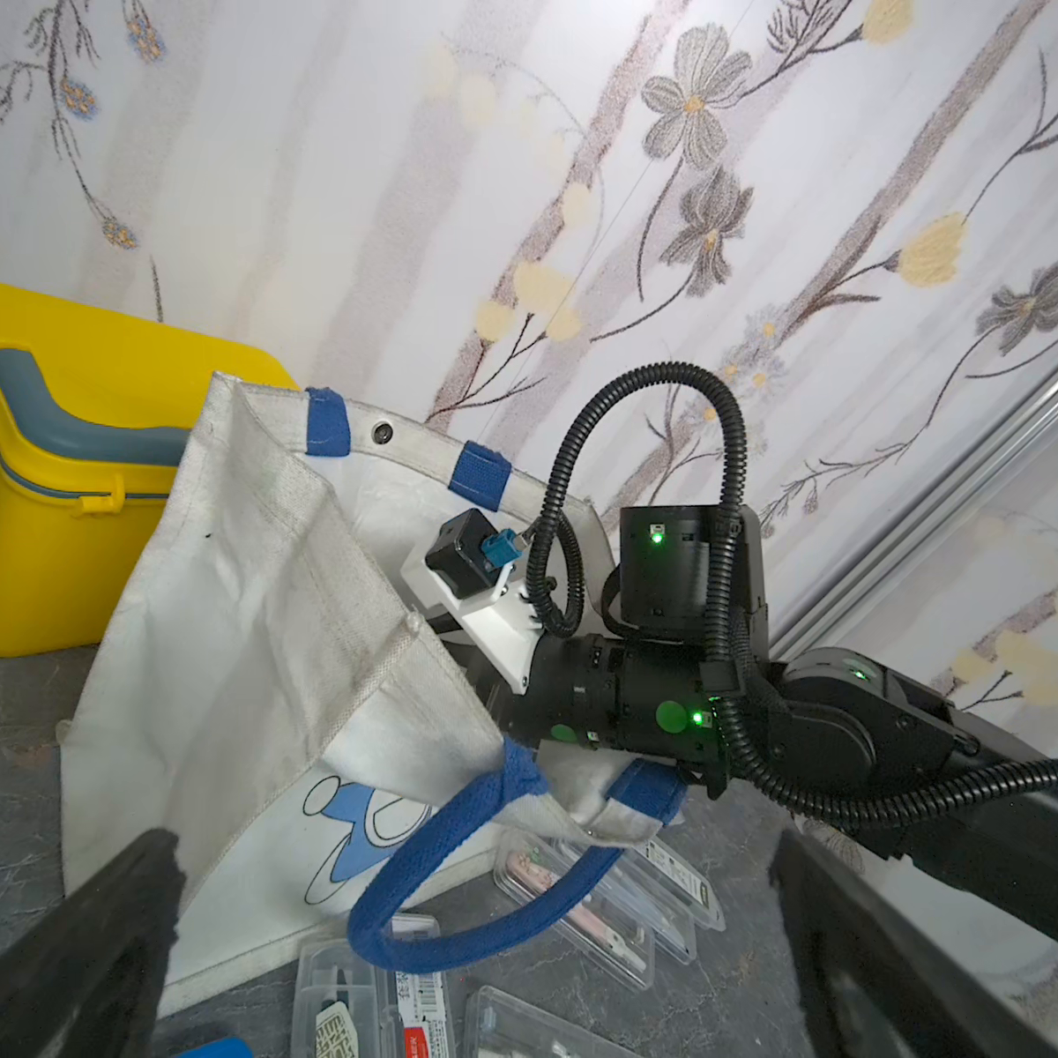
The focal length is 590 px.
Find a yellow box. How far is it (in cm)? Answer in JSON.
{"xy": [47, 472], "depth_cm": 28.2}
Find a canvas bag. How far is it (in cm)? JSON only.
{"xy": [282, 718], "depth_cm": 22.0}
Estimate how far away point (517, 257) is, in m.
0.536
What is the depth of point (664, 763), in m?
0.274
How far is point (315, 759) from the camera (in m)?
0.207
